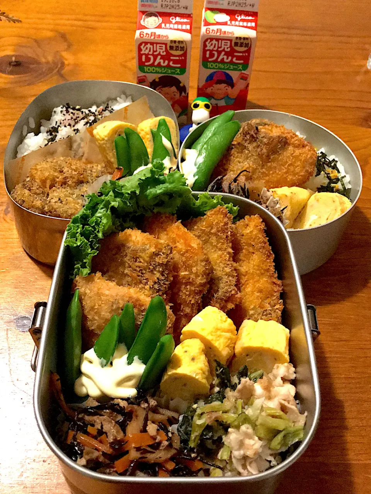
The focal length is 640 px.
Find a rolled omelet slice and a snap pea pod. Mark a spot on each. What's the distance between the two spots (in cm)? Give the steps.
Rolled omelet slice: at (187, 372), depth ≈ 29.4 cm
Snap pea pod: at (72, 342), depth ≈ 30.4 cm
Offset in the image plane ≈ 5.6 cm
Depth offset = 30.4 - 29.4 = 1.0 cm
Total distance = sqrt(offset in the image plane^2 + depth offset^2) = sqrt(5.6^2 + 1.0^2) = 5.7 cm
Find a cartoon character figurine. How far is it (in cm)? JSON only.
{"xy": [197, 115], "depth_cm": 47.9}
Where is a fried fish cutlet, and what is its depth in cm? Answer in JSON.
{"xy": [182, 267], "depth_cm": 33.3}
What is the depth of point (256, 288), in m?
0.35
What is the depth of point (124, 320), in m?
0.30
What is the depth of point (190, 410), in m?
0.30
